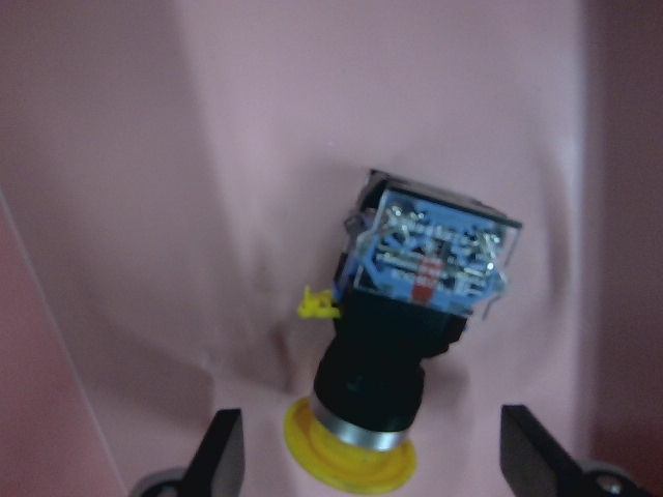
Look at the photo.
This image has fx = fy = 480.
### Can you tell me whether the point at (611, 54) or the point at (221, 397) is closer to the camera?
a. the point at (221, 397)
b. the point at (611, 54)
b.

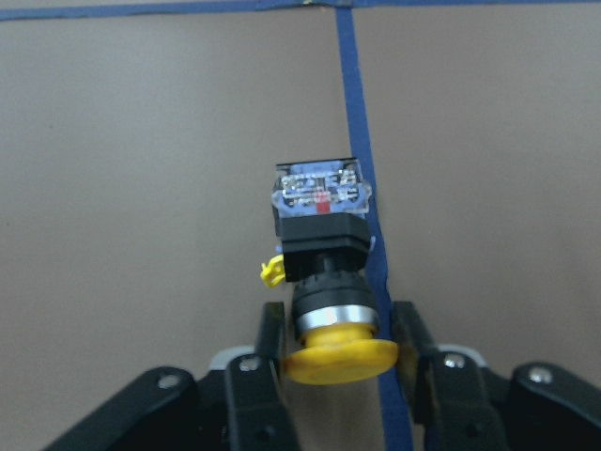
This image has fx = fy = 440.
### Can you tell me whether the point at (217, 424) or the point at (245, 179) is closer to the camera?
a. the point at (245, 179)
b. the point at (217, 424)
b.

